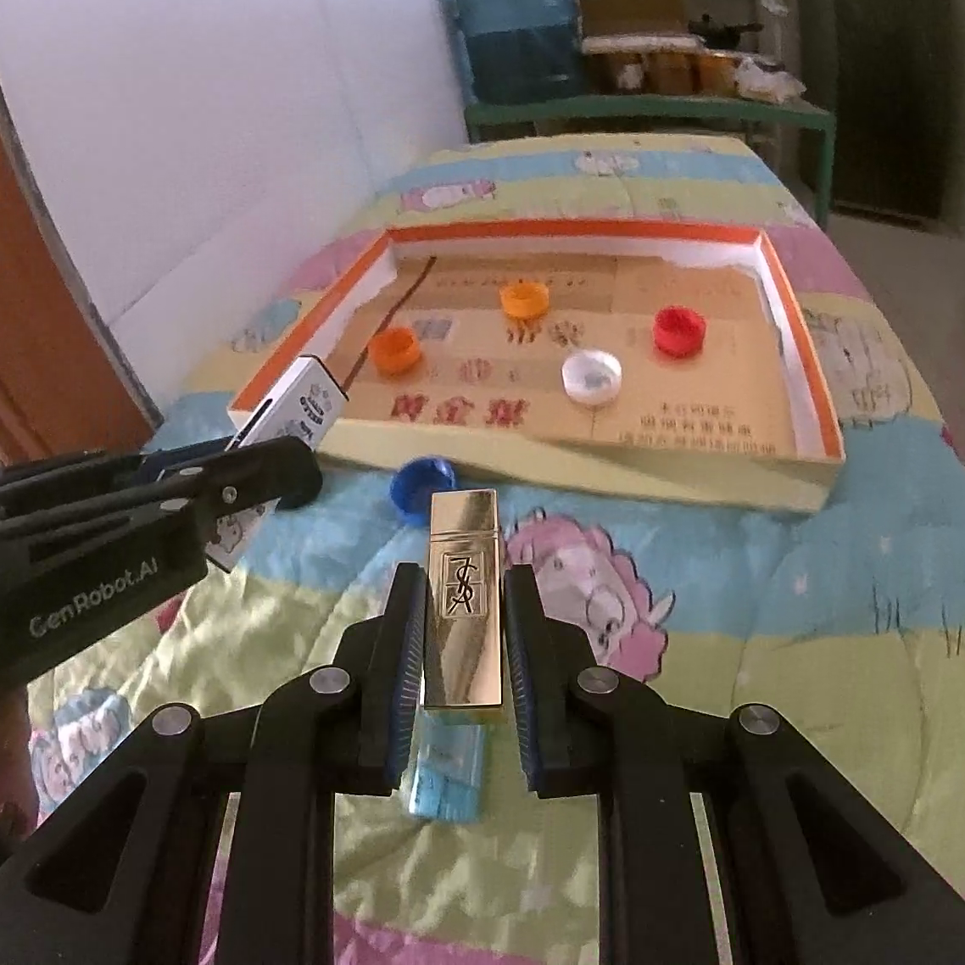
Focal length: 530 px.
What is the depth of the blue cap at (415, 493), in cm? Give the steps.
True size ≈ 3.2 cm
Endpoints: (400, 515), (442, 458)
Size in pixels = sqrt((442 - 400)^2 + (515 - 458)^2) = 71 px
Depth = focal length * true size / size in pixels = 530 * 3.2 / 71 = 23.9 cm
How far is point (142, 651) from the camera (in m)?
0.201
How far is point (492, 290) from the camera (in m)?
0.363
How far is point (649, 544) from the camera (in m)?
0.200
